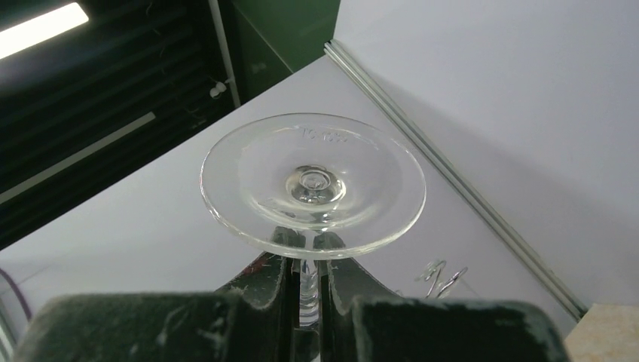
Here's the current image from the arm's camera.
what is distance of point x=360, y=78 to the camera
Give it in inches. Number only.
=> 35.4
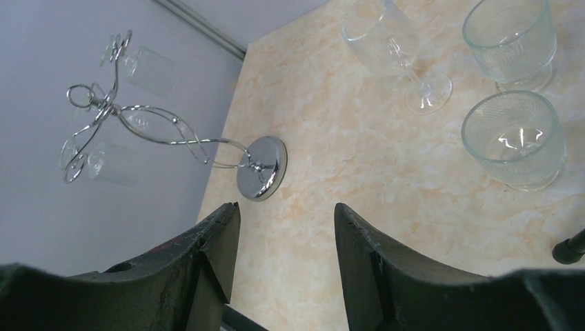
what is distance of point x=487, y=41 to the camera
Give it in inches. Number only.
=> 12.3
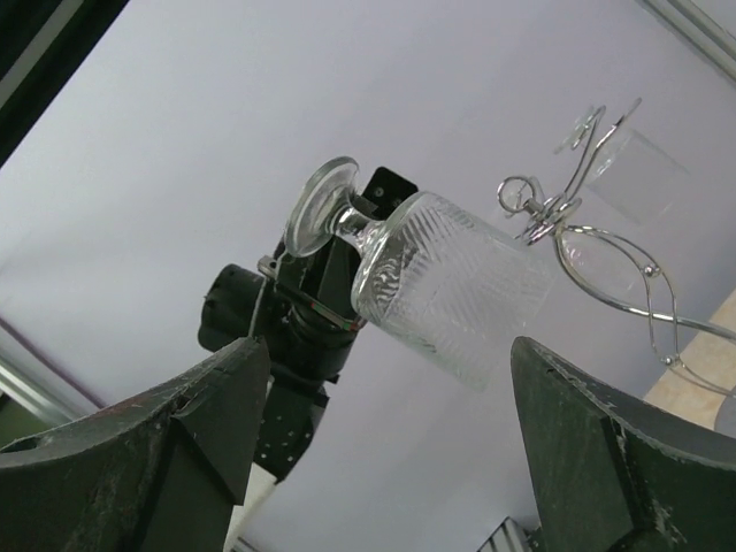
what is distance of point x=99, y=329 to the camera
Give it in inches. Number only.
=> 30.0
